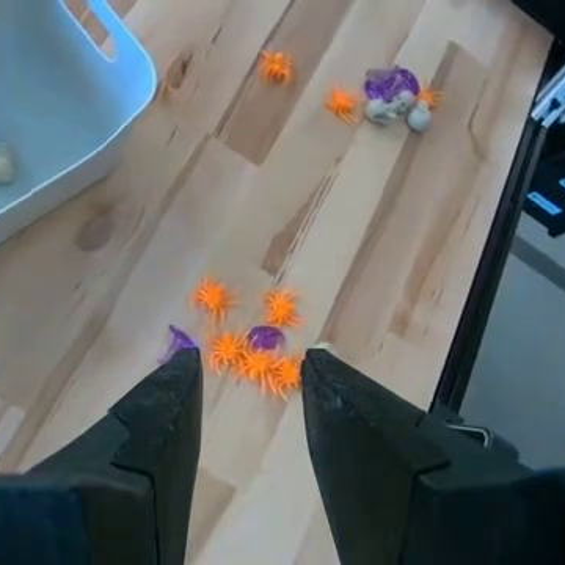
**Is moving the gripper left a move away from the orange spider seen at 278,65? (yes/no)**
yes

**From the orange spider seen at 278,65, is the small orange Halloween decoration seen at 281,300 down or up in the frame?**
down

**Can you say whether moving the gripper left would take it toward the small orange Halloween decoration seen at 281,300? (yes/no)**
no

